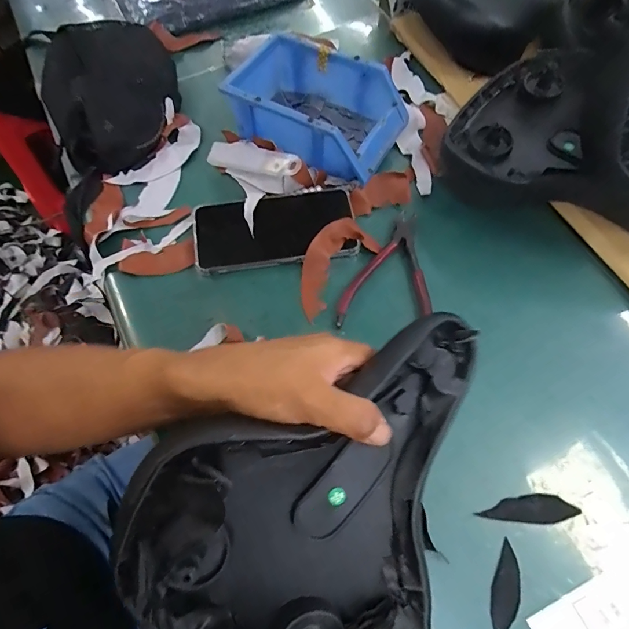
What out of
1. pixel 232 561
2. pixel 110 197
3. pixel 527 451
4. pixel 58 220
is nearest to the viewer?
pixel 232 561

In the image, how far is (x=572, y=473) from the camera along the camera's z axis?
0.324 m

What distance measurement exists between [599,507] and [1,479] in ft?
3.179

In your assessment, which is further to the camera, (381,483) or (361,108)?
(361,108)

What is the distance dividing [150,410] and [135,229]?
0.818 ft

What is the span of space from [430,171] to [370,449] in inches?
13.48

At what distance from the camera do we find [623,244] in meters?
0.398

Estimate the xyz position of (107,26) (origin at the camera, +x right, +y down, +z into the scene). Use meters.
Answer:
(-0.303, -0.420, 0.563)

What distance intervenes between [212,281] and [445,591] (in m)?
0.322

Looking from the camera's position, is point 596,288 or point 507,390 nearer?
point 507,390

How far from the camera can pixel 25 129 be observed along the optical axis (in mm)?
1012

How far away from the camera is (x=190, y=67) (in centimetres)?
54.9

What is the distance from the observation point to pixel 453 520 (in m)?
0.306

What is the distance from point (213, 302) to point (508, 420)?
0.973 feet

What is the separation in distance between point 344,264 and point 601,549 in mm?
303

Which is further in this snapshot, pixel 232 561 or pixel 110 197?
pixel 110 197

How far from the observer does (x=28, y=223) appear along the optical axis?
4.123 ft

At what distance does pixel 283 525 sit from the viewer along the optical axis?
0.791 feet

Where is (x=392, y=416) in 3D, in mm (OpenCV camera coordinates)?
(48, 64, 252)

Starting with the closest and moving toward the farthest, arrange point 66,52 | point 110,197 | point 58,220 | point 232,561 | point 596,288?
point 232,561 → point 596,288 → point 110,197 → point 66,52 → point 58,220

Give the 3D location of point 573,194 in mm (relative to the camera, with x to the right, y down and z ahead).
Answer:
(255, -119, 396)

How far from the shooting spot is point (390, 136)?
0.442 meters

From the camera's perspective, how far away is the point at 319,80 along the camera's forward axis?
45.7 cm
